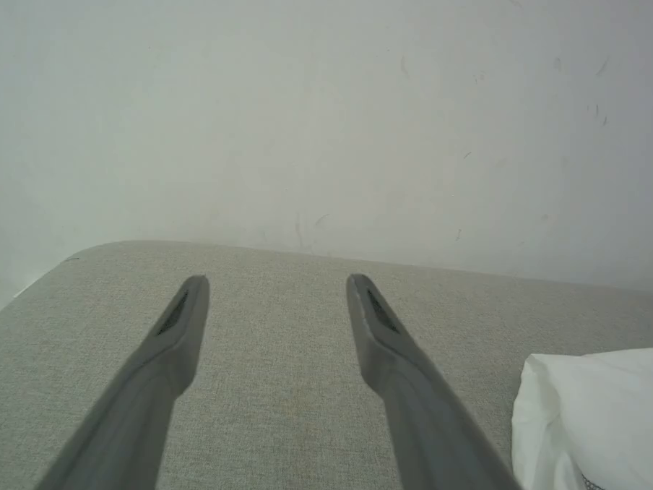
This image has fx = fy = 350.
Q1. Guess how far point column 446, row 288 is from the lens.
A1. 411 mm

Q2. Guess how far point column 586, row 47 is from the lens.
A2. 474 mm

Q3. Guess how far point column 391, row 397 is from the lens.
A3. 75 mm

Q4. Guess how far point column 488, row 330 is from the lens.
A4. 340 mm

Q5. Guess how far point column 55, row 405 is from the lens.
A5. 211 mm

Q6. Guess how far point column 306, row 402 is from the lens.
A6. 236 mm

